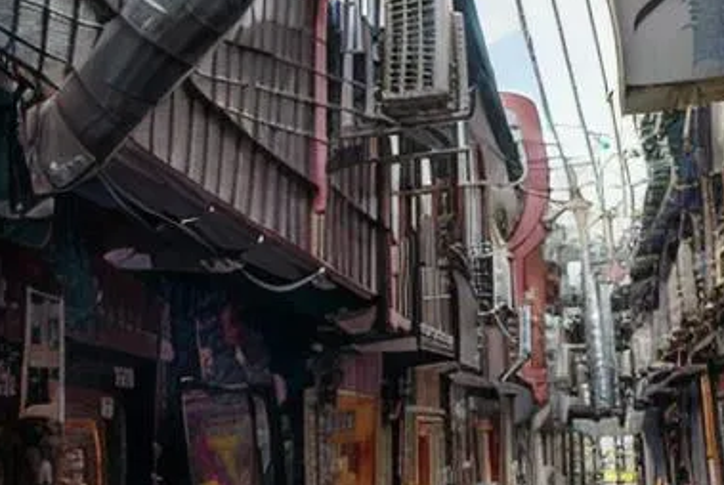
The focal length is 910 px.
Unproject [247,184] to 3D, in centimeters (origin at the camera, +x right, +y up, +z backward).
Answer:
(-71, 36, -592)

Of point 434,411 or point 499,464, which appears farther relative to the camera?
point 499,464

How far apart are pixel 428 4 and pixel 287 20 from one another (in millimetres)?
1518

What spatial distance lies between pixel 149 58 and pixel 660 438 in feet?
101

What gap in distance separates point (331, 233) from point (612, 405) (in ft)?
106

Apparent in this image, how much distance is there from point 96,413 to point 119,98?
2.75 m

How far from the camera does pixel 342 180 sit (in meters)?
8.21

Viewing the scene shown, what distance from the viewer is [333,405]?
9290mm

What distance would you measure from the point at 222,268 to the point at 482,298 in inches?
440

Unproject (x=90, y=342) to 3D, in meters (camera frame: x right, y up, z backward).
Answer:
(-1.48, -0.57, -5.19)

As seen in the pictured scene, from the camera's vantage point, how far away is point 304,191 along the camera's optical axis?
22.8 ft

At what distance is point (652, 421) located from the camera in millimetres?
32943

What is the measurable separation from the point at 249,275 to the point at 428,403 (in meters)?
8.32

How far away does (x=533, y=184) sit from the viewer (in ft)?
69.6

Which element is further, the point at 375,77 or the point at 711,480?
the point at 711,480

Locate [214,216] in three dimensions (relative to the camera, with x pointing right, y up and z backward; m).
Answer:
(-0.76, 0.12, -4.94)

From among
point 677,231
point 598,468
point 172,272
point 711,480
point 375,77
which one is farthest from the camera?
point 598,468

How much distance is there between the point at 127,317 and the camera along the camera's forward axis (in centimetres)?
560

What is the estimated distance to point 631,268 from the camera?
30.5 meters

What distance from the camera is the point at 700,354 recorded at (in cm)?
1723

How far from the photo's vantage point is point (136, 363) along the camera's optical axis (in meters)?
5.93

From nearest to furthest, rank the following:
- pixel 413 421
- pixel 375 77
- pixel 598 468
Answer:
pixel 375 77
pixel 413 421
pixel 598 468

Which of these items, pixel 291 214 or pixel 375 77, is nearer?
pixel 291 214
